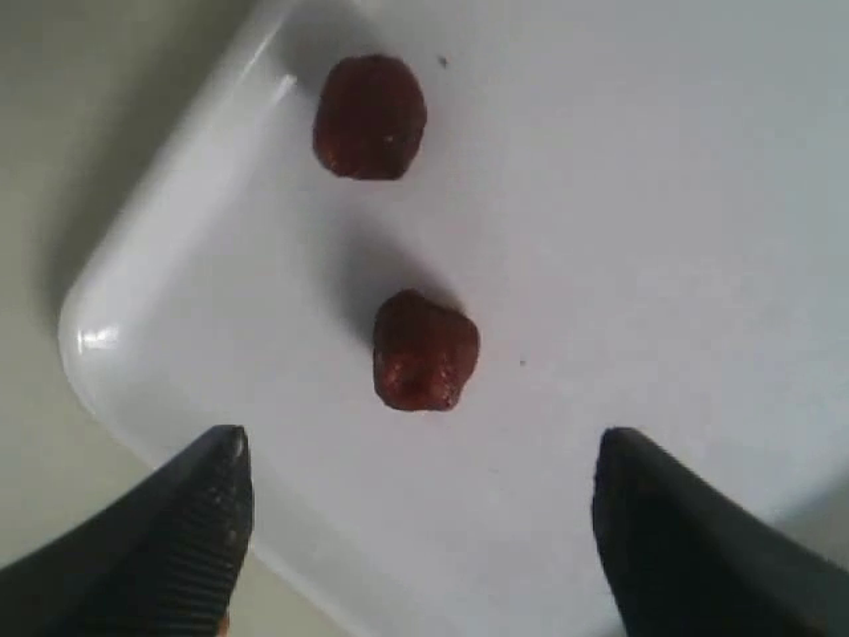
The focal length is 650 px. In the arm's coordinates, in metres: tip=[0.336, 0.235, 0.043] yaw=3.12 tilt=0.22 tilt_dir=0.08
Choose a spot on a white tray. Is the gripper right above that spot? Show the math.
White tray: pixel (637, 201)
Going straight down, the gripper lands at: (449, 379)
Error right in the picture ≈ 0.038 m
Error up in the picture ≈ 0.040 m
Picture right, in the arm's axes = (cos(yaw), sin(yaw)) = (cos(3.12), sin(3.12)) = (-1.000, 0.022)
Picture up, in the arm's axes = (-sin(yaw), cos(yaw)) = (-0.022, -1.000)
Move = error right × picture right + error up × picture up = 0.038 × (-1.000, 0.022) + 0.040 × (-0.022, -1.000) = (-0.039, -0.039) m
New position = tip + move = (0.336, 0.235) + (-0.039, -0.039) = (0.297, 0.196) m
Distance to move = √((-0.039)² + (-0.039)²) = 0.055 m
Lined up (within 0.02 m)? 0.055 ≥ 0.02, so no
